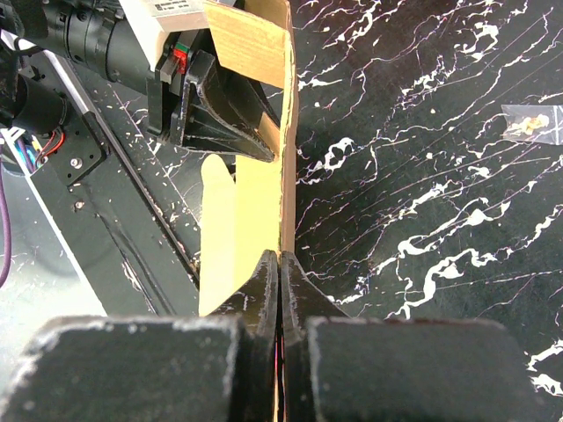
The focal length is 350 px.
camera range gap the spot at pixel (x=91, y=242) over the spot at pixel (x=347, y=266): 6.1 cm
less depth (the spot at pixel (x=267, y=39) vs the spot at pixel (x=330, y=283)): The spot at pixel (x=267, y=39)
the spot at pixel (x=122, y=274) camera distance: 42.6 cm
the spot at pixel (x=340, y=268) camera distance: 37.8 cm
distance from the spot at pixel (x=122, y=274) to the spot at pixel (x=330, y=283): 25.6 cm
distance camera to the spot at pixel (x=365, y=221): 37.6 cm
